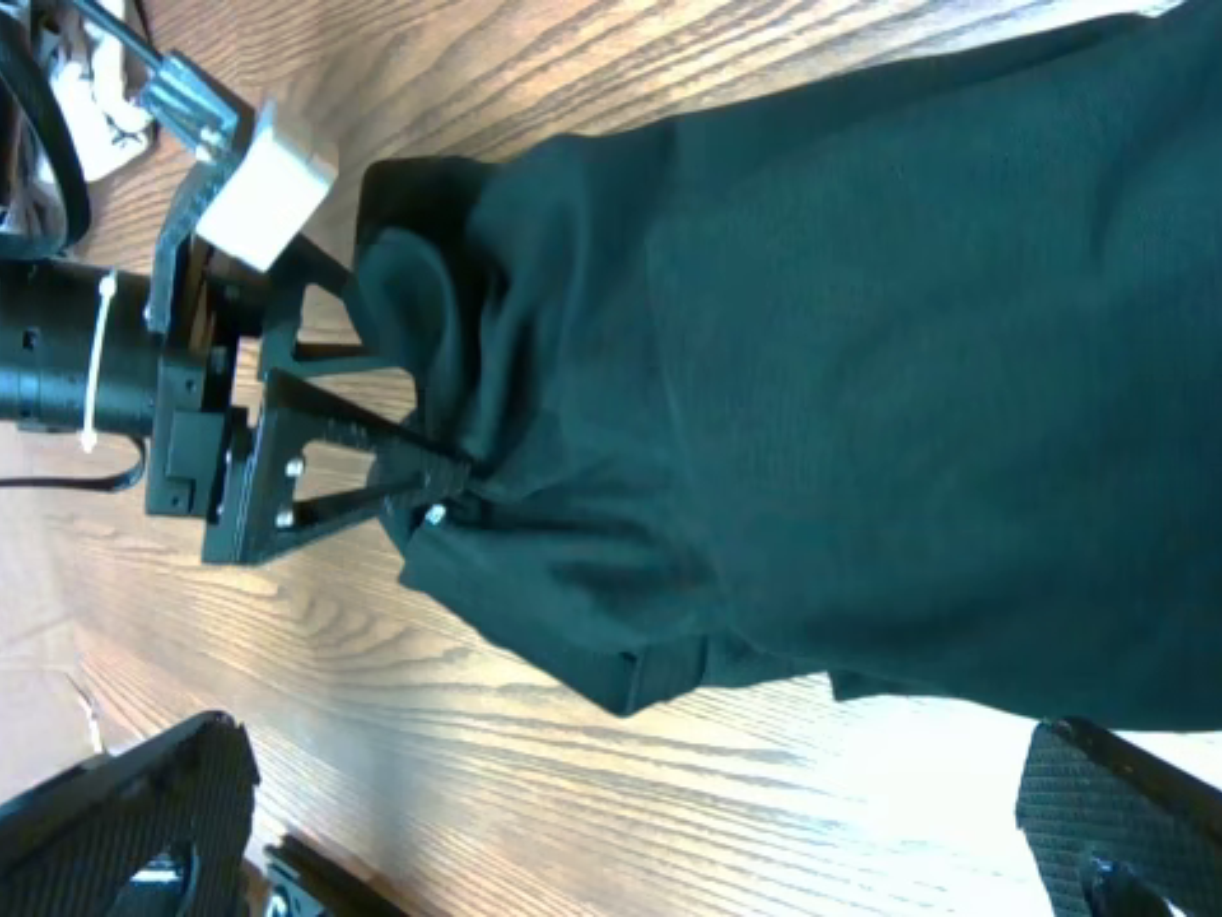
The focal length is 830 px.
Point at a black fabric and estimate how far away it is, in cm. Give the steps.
Location: (843, 340)
Edges: (824, 82), (827, 670)
Size in pixels = sqrt((827 - 824)^2 + (670 - 82)^2) = 588 px
Actual size ≈ 17.1 cm
Depth = focal length * actual size / size in pixels = 830 * 17.1 / 588 = 24.1 cm
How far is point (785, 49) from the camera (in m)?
0.245
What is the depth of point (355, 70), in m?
0.369
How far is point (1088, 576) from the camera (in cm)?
20.9
